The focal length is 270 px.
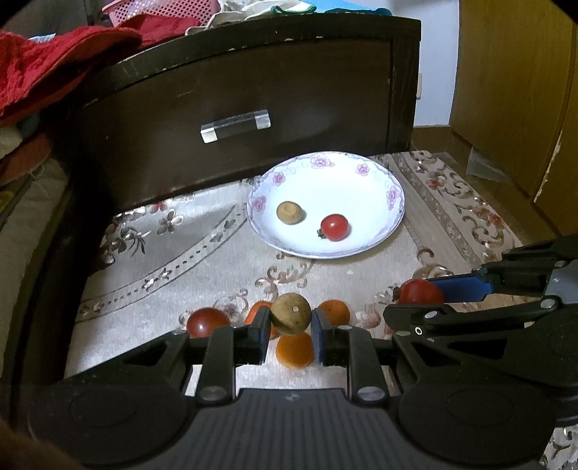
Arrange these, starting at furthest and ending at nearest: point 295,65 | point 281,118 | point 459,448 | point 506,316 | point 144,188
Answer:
point 144,188 → point 281,118 → point 295,65 → point 506,316 → point 459,448

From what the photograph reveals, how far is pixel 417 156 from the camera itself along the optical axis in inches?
14.60

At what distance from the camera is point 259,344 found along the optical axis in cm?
10.3

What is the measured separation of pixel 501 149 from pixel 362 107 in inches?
22.78

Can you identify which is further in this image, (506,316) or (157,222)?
(157,222)

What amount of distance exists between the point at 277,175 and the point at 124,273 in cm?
23.9

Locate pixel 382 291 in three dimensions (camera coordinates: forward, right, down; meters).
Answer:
(0.245, 0.088, 0.039)

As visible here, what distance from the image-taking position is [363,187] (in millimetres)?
326

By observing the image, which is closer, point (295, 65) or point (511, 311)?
point (511, 311)

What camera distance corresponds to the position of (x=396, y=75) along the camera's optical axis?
293mm

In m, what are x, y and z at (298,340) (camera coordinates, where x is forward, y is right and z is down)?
(0.201, 0.006, 0.070)

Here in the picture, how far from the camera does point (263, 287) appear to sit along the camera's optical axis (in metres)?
0.268

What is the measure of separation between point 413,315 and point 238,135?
306 millimetres

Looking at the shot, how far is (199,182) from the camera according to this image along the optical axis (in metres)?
0.376

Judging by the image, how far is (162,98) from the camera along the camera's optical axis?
0.266 metres

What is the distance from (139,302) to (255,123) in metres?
0.257

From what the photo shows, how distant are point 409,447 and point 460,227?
0.305 metres

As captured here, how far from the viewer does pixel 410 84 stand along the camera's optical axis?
30.5 centimetres

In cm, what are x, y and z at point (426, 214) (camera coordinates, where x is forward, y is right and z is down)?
(29.7, 16.6, -4.4)

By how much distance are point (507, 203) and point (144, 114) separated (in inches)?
35.77

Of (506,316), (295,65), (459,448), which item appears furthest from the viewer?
(295,65)

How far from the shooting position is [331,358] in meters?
0.100
